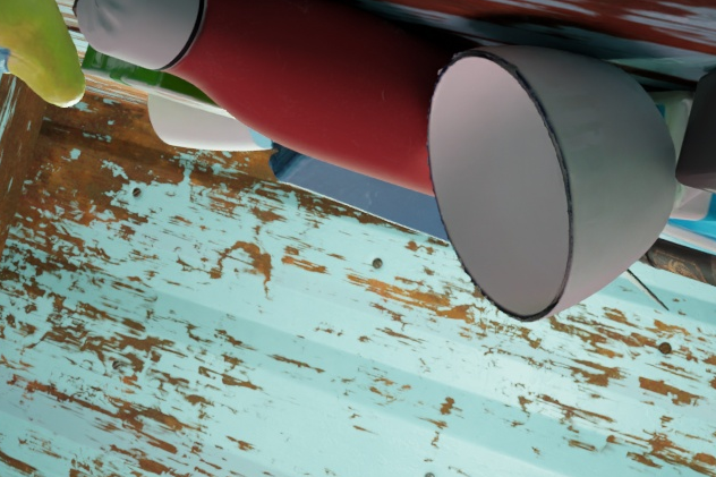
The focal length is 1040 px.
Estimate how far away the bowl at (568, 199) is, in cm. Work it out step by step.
Opposite edges: (535, 47), (535, 320)
True span ≈ 11.6 cm
Apparent span = 320 - 47 = 273 px
Depth = focal length × true span / apparent span = 1040 × 11.6 / 273 = 44.2 cm
